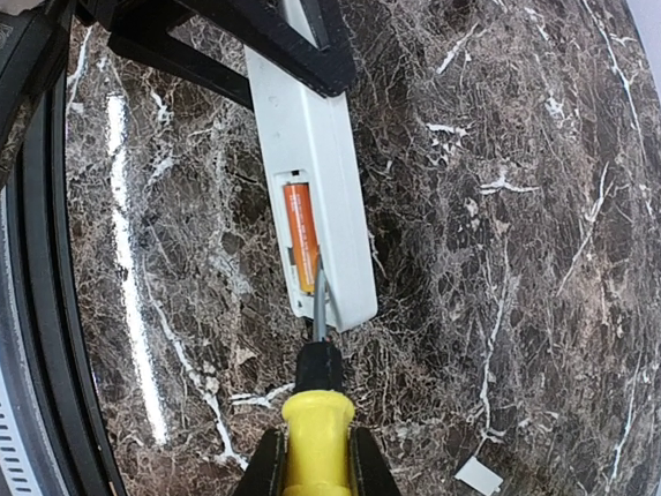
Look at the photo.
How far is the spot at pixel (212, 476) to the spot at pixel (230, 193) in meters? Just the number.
0.231
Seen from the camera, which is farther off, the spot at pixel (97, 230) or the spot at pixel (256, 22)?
spot at pixel (97, 230)
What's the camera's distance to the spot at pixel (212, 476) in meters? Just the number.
0.280
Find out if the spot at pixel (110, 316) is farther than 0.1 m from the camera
yes
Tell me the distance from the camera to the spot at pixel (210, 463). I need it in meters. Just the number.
0.280
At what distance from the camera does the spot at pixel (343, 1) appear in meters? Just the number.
0.304
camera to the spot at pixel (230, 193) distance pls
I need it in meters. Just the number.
0.285
